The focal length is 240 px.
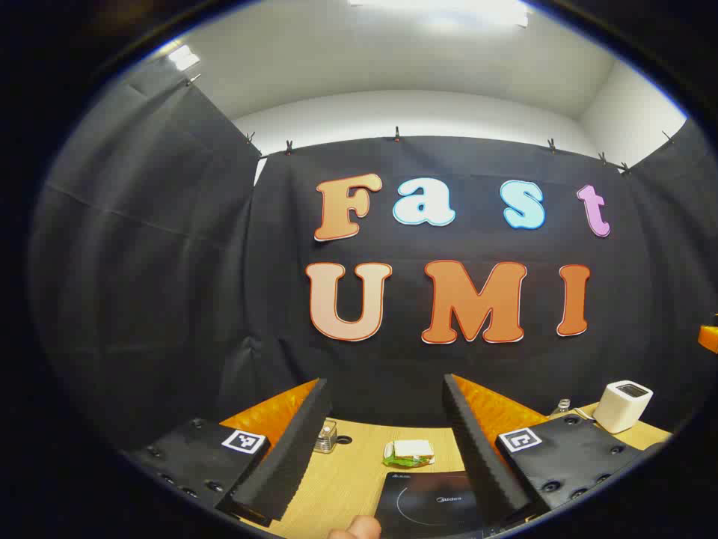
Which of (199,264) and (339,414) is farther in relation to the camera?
(339,414)

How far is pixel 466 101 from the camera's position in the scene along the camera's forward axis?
1.087 metres

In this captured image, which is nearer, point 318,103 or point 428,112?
point 428,112

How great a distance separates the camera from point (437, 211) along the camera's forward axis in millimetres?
853

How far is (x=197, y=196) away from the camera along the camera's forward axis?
65.6 cm

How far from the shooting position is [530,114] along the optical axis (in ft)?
3.428

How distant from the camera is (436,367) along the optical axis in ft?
2.393

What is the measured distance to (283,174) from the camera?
1.082m

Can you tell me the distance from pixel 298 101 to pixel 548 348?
2.394 metres

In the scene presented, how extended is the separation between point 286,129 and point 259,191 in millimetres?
680

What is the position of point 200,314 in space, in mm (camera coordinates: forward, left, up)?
(647, 527, -164)

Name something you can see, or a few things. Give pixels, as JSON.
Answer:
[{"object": "wooden tabletop", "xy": [343, 479]}, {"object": "induction cooktop", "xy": [425, 505]}, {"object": "plain white ceiling", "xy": [388, 67]}]

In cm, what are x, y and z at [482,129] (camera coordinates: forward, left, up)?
(97.1, -65.7, 88.3)

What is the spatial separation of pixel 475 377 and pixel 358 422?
0.493m

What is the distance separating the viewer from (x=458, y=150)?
89.3 centimetres

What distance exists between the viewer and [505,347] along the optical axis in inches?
26.52

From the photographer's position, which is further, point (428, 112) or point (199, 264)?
point (428, 112)

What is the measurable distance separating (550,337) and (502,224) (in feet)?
1.721
